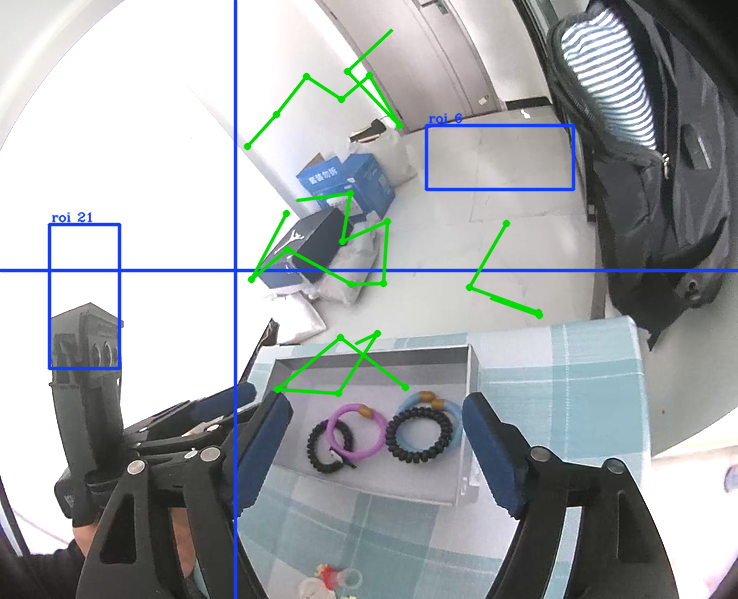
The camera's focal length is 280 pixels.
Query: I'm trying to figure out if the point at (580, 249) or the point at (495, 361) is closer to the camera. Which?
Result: Closer: the point at (495, 361)
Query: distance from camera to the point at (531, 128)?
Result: Somewhere near 1.21 m.
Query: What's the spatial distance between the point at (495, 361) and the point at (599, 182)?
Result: approx 0.24 m
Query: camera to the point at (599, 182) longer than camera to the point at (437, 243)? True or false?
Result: False.
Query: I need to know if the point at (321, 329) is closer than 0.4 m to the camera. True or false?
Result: False.
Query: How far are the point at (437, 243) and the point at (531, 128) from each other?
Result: About 1.11 m.
